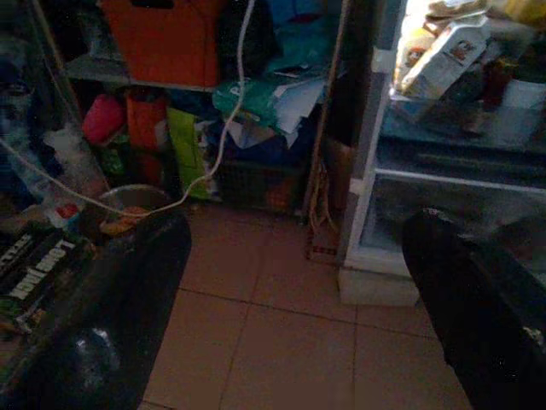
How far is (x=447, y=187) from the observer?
0.718 meters

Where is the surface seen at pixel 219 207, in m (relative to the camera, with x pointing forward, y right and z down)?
(1.132, -0.186, 0.014)

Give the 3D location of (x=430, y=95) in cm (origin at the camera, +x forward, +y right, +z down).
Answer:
(72.6, 31.8, -22.5)

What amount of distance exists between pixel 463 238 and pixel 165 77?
35.30 inches

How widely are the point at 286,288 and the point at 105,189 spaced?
640 millimetres

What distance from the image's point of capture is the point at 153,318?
74 mm

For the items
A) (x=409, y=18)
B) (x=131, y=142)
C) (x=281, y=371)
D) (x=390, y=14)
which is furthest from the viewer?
(x=131, y=142)

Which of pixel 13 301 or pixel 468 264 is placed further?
pixel 13 301

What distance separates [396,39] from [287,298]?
66.0cm

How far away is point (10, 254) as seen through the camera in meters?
0.818

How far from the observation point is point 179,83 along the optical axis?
85.5cm

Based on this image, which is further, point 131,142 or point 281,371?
point 131,142

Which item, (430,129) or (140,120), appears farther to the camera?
(140,120)

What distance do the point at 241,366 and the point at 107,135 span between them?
712 mm

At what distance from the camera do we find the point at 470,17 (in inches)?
25.74

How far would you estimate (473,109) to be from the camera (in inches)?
28.49

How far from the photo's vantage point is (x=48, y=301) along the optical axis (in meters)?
0.789

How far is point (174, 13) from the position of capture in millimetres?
726

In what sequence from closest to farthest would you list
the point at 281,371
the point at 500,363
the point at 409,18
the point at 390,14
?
the point at 500,363
the point at 390,14
the point at 409,18
the point at 281,371

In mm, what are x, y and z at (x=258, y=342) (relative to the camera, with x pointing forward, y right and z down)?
(852, -45, 340)

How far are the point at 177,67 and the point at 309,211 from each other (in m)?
0.530

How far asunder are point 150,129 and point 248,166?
28.8 centimetres

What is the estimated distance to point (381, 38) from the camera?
54.7 centimetres
